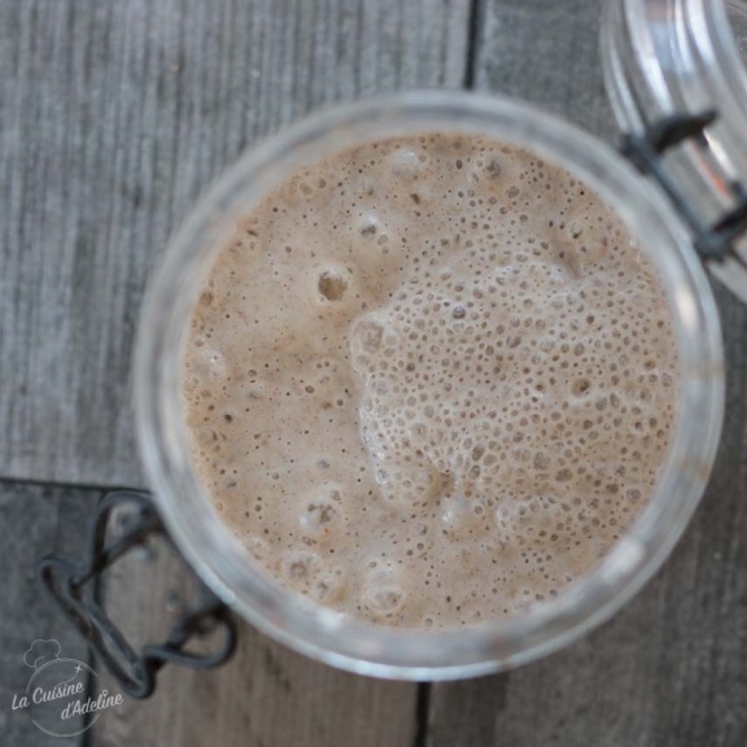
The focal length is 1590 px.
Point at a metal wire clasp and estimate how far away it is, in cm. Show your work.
Location: (97, 620)
Edges: (87, 534), (191, 667)
Span in the image = sqrt((191 - 87)**2 + (667 - 534)**2) = 169 px
True span ~ 3.4 cm
Depth = focal length * true span / span in the image = 1590 * 3.4 / 169 = 32.0 cm
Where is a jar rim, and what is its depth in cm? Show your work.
Location: (393, 641)
Edges: (186, 553), (678, 226)
Span in the image = sqrt((678 - 186)**2 + (553 - 226)**2) = 591 px
True span ~ 10.3 cm
Depth = focal length * true span / span in the image = 1590 * 10.3 / 591 = 27.7 cm
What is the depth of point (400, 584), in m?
0.299
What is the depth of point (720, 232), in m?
0.276
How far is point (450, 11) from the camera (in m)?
0.337
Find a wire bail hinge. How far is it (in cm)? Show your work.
Location: (654, 169)
Edges: (650, 126), (735, 239)
Span in the image = sqrt((735 - 650)**2 + (239 - 126)**2) = 141 px
True span ~ 2.5 cm
Depth = focal length * true span / span in the image = 1590 * 2.5 / 141 = 28.2 cm
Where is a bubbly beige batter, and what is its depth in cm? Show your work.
Location: (429, 383)
Edges: (285, 581), (573, 180)
Span in the image = sqrt((573 - 285)**2 + (581 - 180)**2) = 494 px
True span ~ 9.3 cm
Depth = focal length * true span / span in the image = 1590 * 9.3 / 494 = 29.9 cm
